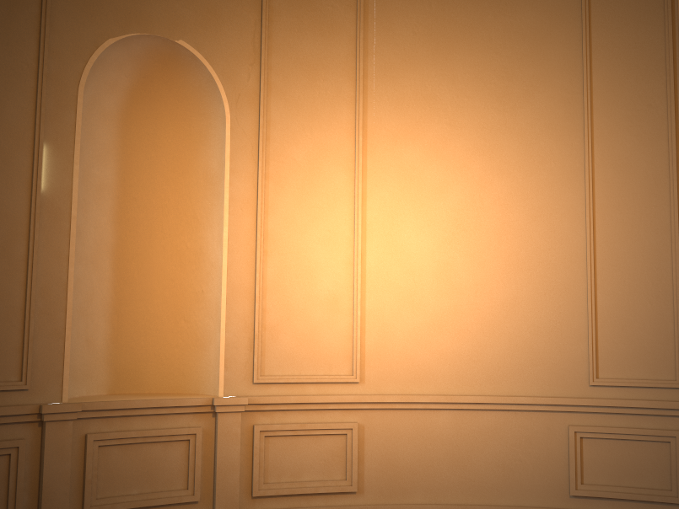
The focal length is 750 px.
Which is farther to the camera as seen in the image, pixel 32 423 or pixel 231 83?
pixel 231 83

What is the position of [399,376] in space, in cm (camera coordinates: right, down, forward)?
(40, 82, 500)

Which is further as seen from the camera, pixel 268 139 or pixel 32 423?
pixel 268 139

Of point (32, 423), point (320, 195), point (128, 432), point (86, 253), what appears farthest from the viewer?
point (320, 195)

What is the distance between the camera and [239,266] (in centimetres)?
485

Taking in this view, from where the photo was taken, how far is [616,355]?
479 centimetres

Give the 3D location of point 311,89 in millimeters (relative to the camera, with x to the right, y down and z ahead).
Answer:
(-188, -1123, 5121)

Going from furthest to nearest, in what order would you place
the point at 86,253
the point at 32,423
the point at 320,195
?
the point at 320,195 → the point at 86,253 → the point at 32,423

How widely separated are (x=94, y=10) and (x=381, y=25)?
6.24ft

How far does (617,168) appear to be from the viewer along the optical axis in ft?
16.1

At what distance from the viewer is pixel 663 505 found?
4.58m

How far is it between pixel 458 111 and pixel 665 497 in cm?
285

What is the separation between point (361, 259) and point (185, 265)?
1180mm

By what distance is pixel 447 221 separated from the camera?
512 cm

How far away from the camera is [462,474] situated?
492 cm

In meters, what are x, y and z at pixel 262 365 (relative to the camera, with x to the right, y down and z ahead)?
(-0.49, 0.72, 4.84)

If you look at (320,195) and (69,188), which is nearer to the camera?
(69,188)

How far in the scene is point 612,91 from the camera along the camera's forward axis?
4.98 m

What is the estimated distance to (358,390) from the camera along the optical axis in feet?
16.3

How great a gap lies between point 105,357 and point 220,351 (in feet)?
2.47

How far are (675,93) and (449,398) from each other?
97.4 inches

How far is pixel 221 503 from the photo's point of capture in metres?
4.61

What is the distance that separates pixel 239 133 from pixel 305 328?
1352mm
